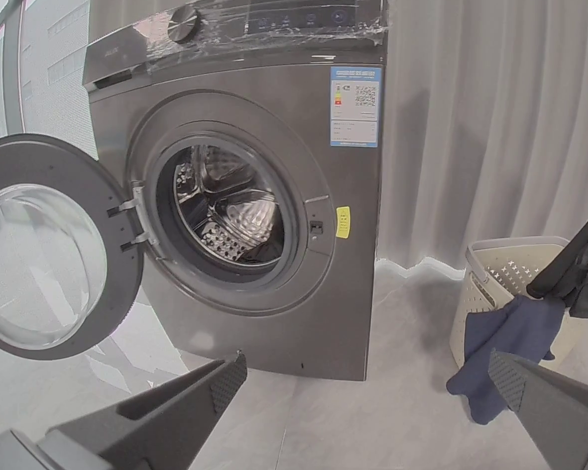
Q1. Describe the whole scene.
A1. A dark grey front-loading washing machine stands on a pale floor with its round door open and its metal drum visible. Light grey curtains hang behind it, and a pale basket with dark fabric draped over it sits to the right. Gripper jaws reach in from the bottom corners.

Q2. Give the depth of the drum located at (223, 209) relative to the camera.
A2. About 85.5cm

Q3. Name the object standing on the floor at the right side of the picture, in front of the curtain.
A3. It is a light-coloured basket with holes in its side.

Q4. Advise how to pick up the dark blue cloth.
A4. Pinch a fold and lift gently.

